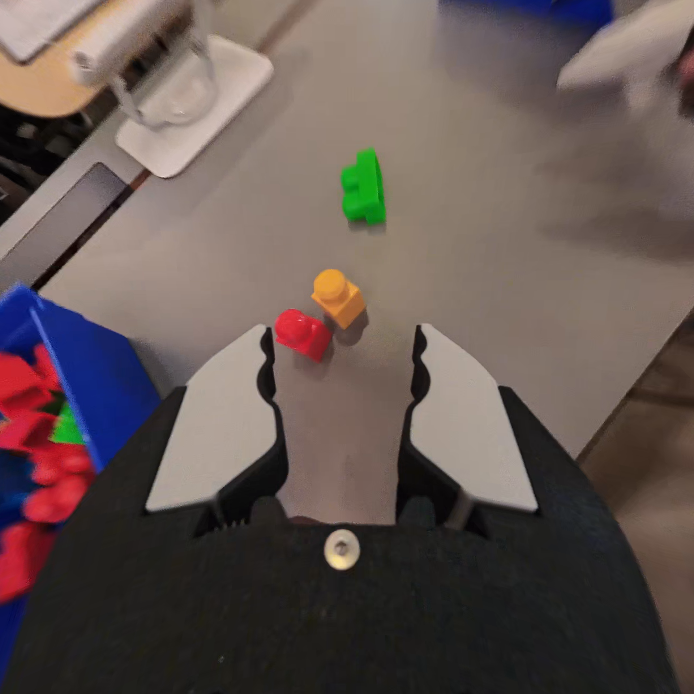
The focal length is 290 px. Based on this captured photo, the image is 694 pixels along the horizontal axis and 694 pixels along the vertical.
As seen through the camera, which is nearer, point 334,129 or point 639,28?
point 639,28

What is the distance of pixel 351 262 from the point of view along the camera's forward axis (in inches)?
11.78

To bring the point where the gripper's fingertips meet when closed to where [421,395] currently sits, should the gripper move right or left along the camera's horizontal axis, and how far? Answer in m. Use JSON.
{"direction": "right", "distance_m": 0.026}

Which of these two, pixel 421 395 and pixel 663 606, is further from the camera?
pixel 663 606

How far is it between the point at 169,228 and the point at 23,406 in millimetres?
241

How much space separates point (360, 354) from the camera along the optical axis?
271 mm

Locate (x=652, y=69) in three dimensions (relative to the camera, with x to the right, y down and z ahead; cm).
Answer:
(18.0, -16.3, 17.1)

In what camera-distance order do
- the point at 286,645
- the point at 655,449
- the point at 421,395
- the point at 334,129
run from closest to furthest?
1. the point at 286,645
2. the point at 421,395
3. the point at 655,449
4. the point at 334,129

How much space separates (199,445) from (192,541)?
0.024 meters

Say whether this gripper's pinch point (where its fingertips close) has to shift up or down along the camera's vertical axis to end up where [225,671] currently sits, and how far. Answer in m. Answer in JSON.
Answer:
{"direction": "down", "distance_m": 0.051}

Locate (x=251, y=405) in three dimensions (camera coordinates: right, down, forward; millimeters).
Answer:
(-27, 17, 82)

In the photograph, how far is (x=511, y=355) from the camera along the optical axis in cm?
24.2

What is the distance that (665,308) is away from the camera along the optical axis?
0.740ft

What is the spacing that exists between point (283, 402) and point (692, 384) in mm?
350

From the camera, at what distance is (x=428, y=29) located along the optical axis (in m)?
0.357

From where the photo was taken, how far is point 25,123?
1.059 meters

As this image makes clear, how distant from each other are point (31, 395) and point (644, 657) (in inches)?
15.43

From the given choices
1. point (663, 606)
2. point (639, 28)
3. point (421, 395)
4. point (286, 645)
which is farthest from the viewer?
point (663, 606)

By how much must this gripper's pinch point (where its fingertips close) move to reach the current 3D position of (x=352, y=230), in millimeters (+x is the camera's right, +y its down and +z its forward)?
(7, -114, 166)

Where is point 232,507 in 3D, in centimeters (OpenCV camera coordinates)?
(-2.5, 3.5, 6.4)

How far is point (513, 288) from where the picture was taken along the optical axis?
0.839 feet

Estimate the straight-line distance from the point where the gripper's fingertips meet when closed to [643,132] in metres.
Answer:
0.349

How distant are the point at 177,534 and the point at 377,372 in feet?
0.713

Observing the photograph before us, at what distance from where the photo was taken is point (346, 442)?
0.252m

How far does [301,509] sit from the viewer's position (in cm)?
24.5

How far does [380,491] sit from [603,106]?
1.358ft

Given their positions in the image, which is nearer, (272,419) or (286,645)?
(286,645)
